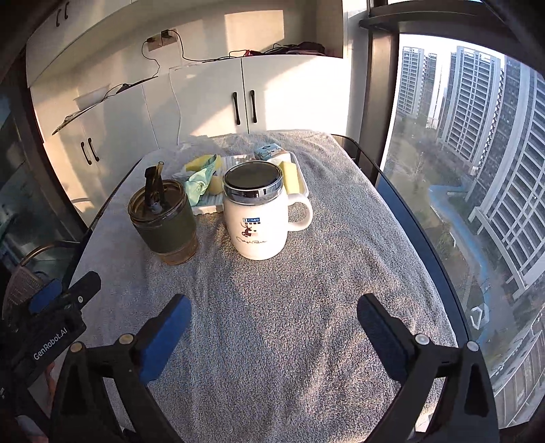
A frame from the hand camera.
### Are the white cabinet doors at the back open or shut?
The white cabinet doors at the back are shut.

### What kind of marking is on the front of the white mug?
A small printed logo or picture

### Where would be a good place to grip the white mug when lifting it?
By its handle

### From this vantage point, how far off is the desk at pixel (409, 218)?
Somewhere near 36.3 centimetres.

